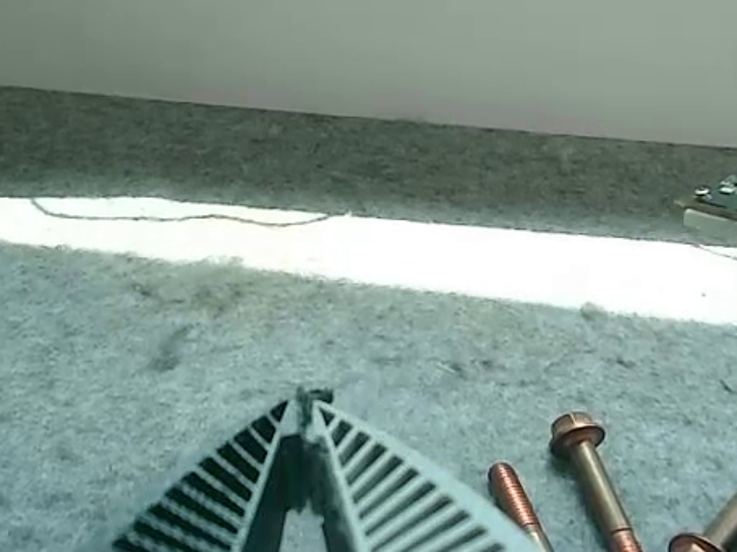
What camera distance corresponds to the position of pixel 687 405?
0.991 feet

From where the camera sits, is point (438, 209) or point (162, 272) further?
point (438, 209)

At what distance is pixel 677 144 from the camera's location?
0.480 m

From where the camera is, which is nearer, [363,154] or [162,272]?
[162,272]

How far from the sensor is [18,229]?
35.2 cm

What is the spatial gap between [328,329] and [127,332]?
8.5cm

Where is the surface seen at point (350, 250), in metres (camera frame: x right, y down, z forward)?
(-0.009, -0.013, 0.363)

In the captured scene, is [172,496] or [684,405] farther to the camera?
[684,405]

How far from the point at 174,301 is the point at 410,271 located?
0.113 meters

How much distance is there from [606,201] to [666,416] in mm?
158

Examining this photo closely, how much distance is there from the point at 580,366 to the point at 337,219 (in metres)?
0.144

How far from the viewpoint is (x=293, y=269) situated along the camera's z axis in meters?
0.348

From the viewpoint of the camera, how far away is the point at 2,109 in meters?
0.440

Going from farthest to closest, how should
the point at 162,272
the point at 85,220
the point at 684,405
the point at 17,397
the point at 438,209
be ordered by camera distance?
the point at 438,209 > the point at 85,220 > the point at 162,272 > the point at 684,405 > the point at 17,397

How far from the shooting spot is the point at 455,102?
1.532 feet

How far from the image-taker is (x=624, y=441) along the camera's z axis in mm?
285

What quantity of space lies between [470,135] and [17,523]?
0.338 meters

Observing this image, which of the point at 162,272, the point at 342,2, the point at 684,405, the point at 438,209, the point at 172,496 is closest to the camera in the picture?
the point at 172,496

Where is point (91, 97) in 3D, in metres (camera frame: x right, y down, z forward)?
(-0.175, -0.112, 0.460)

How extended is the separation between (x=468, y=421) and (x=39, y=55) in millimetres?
355

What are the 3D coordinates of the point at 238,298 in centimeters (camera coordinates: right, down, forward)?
(-5.9, 1.0, 32.8)

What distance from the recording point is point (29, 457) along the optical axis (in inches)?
9.96

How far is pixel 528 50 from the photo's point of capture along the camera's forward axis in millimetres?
446
